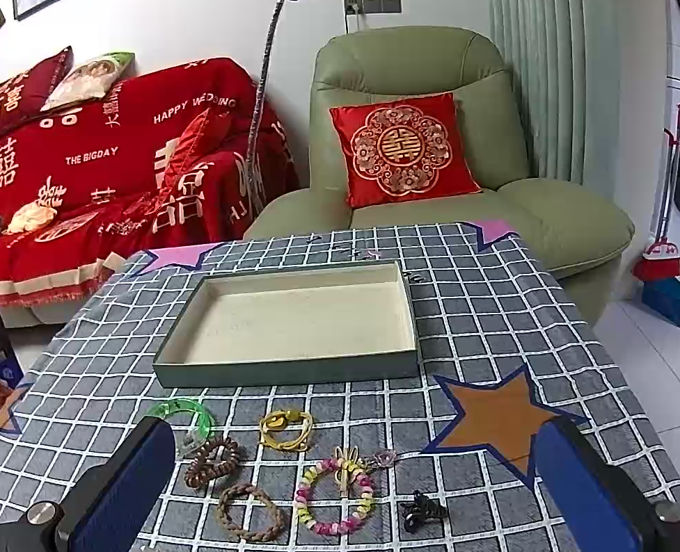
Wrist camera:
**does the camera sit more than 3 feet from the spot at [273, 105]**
Yep.

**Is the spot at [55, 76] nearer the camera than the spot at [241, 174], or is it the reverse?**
The spot at [241, 174].

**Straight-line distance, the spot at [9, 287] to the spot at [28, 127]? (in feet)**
3.1 feet.

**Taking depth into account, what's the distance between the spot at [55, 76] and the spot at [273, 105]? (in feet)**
4.0 feet.

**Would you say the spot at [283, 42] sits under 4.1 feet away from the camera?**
Nope.

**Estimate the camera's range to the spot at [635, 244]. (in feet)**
4.3 feet.

